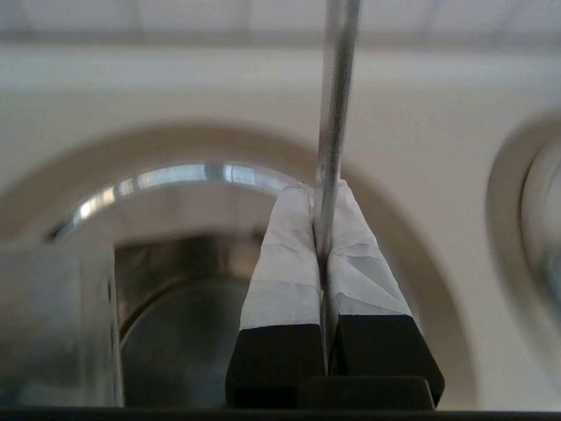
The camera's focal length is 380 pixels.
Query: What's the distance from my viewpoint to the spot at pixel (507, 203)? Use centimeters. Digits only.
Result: 28.1
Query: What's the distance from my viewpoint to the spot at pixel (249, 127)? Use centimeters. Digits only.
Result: 28.5
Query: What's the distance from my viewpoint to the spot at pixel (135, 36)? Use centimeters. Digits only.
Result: 29.7
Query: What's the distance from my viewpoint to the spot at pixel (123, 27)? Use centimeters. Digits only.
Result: 29.0
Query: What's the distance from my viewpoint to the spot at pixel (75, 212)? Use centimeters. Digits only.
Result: 23.5
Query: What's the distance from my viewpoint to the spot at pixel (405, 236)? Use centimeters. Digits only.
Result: 25.4
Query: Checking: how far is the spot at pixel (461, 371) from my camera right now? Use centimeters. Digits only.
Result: 21.8
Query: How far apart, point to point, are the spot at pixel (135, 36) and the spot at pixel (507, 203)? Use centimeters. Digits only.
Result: 31.1
